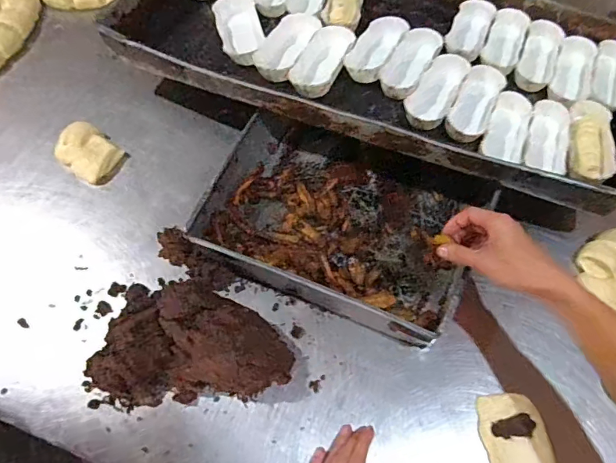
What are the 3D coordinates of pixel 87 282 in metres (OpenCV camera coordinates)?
(-0.280, 0.067, 0.648)

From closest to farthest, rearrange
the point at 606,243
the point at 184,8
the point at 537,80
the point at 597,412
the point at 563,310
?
the point at 563,310
the point at 597,412
the point at 606,243
the point at 537,80
the point at 184,8

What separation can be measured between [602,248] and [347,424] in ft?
1.480

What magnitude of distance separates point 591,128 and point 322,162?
428mm

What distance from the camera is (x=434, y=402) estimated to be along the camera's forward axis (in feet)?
1.784

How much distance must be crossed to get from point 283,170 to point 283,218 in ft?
0.292

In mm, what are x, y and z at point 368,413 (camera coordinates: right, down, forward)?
(77, 222, 543)

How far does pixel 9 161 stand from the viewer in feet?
2.509

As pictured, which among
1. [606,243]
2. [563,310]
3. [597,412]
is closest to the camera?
[563,310]

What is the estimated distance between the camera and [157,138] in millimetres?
787

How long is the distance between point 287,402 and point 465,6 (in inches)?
27.64

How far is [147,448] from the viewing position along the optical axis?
543 mm

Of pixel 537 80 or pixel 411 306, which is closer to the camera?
pixel 411 306

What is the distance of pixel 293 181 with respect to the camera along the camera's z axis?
709 millimetres

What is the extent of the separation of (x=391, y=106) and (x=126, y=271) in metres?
0.448

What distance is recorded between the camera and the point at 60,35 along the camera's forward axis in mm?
892

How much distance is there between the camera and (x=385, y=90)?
2.211 ft

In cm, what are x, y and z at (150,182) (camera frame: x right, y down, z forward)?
(-23.1, -7.5, 73.8)

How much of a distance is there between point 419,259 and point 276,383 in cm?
26.0

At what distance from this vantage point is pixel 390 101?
0.690 m

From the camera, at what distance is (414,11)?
0.825 meters

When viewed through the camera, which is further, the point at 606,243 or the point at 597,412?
the point at 606,243
